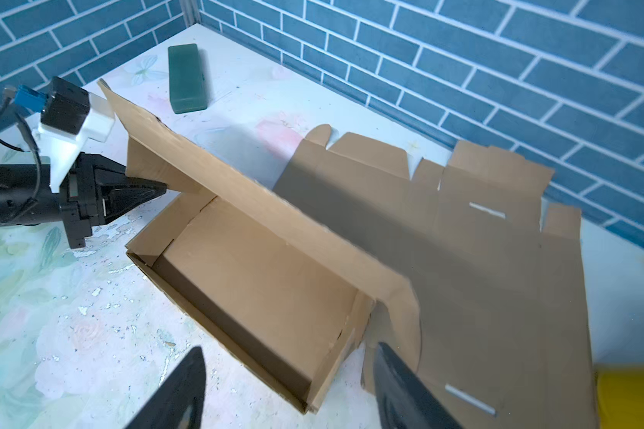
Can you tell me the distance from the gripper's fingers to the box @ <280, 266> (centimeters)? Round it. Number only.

29

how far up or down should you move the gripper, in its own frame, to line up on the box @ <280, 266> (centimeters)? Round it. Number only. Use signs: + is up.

-15

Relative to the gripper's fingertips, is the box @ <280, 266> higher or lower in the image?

higher

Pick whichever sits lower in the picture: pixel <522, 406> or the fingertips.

pixel <522, 406>

